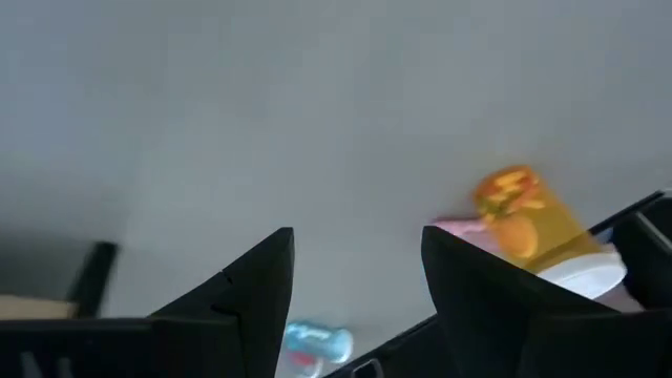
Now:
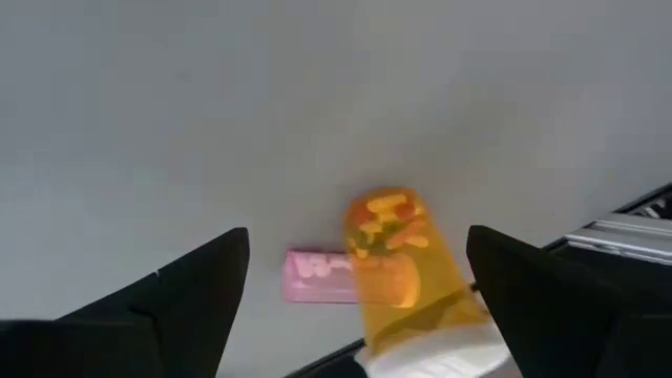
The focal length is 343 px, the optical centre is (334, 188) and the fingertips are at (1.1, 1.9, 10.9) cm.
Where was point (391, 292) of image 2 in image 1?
[510, 246]
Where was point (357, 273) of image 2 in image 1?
[484, 233]
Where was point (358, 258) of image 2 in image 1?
[486, 221]
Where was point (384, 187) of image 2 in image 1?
[509, 167]
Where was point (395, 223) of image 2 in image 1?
[516, 191]
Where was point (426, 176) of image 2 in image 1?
[542, 156]
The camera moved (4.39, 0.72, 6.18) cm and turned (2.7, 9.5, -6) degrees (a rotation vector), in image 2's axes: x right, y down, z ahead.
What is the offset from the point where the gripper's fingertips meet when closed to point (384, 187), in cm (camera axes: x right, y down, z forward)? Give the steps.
In image 1: (509, 167)
Lens distortion: small
Corrected for the turn = (509, 167) rotated by (-2.7, -9.5, 6) degrees = (443, 198)
Shift in x = 443 - 384 = 59 px
Pixels from centre = 443 - 334 = 109 px
Depth = (focal length * move right - pixels from centre * move ahead) / shift = (343 * 4.39 - 109 * 6.18) / 59 = (1505.77 - 673.62) / 59 = 832.15 / 59 = 14.1 cm
Right of the camera = (x - centre x) * depth / focal length = (384 - 334) * 14.1 / 343 = 2.1 cm
Down from the camera = (y - centre y) * depth / focal length = (187 - 188) * 14.1 / 343 = 0.0 cm
Offset = (right, down, depth) - fingertips = (2.1, 0.0, 14.1) - (1.1, 1.9, 10.9) = (1.0, -1.9, 3.2) cm
Is that point where the fingertips would close? no
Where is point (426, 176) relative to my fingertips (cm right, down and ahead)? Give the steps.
In image 1: (542, 156)
Lens distortion: small
Corrected for the turn = (542, 156) rotated by (-2.7, -9.5, 6) degrees = (472, 191)
Shift in x = 472 - 426 = 46 px
Pixels from centre = 472 - 334 = 138 px
Depth = (focal length * move right - pixels from centre * move ahead) / shift = (343 * 4.39 - 138 * 6.18) / 46 = (1505.77 - 852.84) / 46 = 652.93 / 46 = 14.2 cm
Right of the camera = (x - centre x) * depth / focal length = (426 - 334) * 14.2 / 343 = 3.8 cm
Down from the camera = (y - centre y) * depth / focal length = (176 - 188) * 14.2 / 343 = -0.5 cm
Offset = (right, down, depth) - fingertips = (3.8, -0.5, 14.2) - (1.1, 1.9, 10.9) = (2.7, -2.4, 3.3) cm
Is that point where the fingertips would close? no
